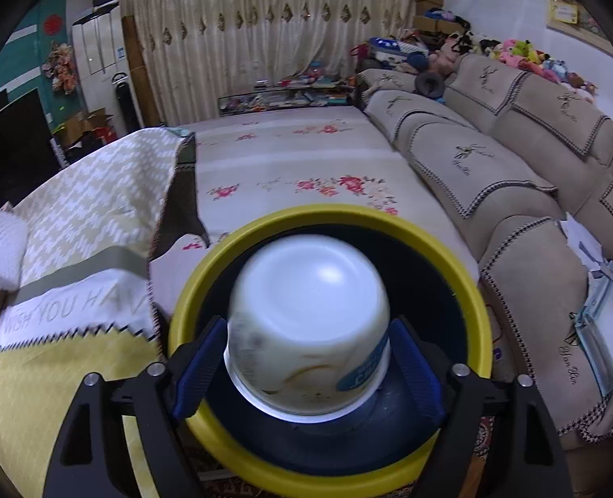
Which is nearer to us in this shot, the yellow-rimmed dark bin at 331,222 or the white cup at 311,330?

white cup

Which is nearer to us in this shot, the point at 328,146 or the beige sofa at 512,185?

beige sofa at 512,185

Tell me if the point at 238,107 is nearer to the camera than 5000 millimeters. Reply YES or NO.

YES.

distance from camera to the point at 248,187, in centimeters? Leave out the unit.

110.8

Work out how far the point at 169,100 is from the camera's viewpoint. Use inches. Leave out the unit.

79.8

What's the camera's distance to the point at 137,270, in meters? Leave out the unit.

0.146

